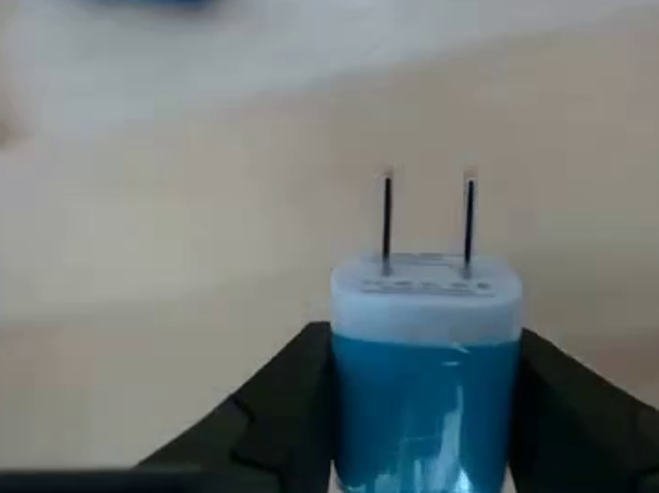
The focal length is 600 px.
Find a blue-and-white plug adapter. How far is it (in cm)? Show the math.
Pixel: (427, 383)
Edges: (331, 342), (519, 342)
Size in the image = 519 − 331 = 188 px
Physical size ≈ 2.7 cm
Distance from the camera = focal length × physical size ÷ size in the image = 600 × 2.7 ÷ 188 = 8.6 cm
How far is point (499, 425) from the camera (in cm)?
8.6
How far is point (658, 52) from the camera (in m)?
0.121
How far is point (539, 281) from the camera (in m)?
0.133
